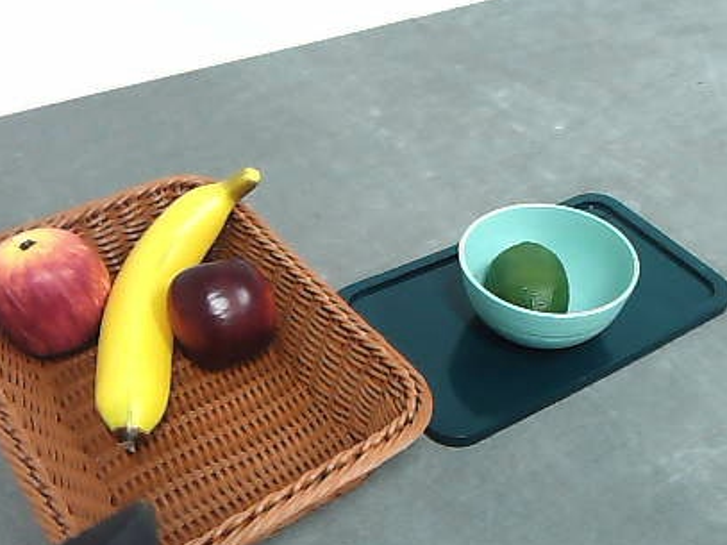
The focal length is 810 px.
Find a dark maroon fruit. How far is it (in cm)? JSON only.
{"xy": [222, 308], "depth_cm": 48.1}
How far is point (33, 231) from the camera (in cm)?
50.2
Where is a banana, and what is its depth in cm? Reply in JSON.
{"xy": [158, 308], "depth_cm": 49.8}
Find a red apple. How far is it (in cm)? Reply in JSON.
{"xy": [47, 290], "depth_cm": 47.9}
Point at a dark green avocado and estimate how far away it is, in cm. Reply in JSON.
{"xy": [527, 276], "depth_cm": 54.3}
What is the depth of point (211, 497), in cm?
45.1
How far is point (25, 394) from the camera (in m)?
0.460
